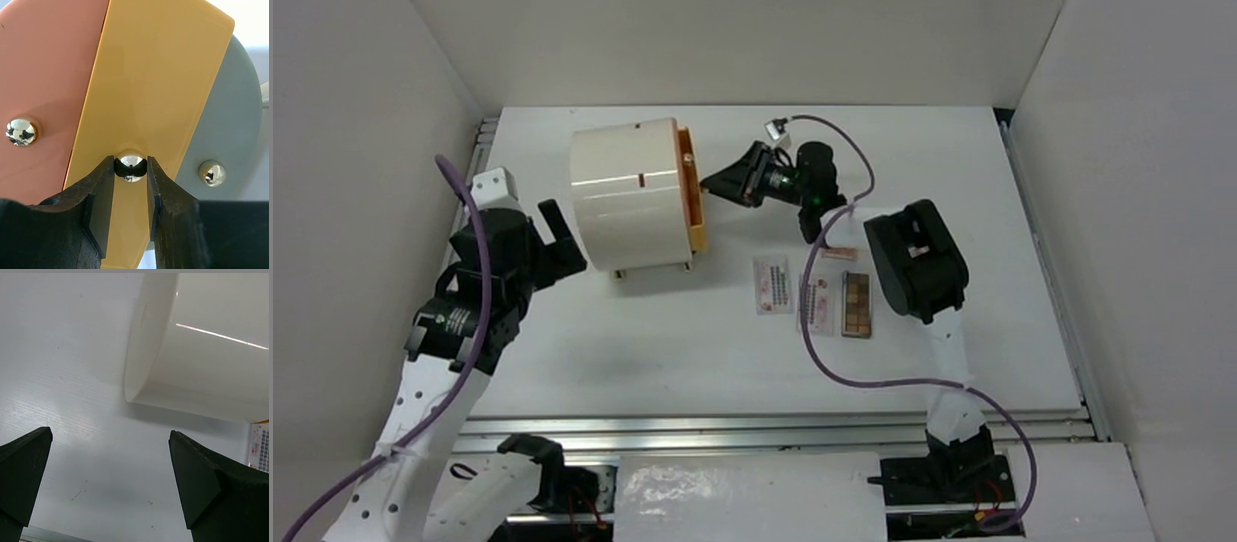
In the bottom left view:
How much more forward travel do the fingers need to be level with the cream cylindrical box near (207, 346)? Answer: 8.2 cm.
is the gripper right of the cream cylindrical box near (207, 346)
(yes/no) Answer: No.
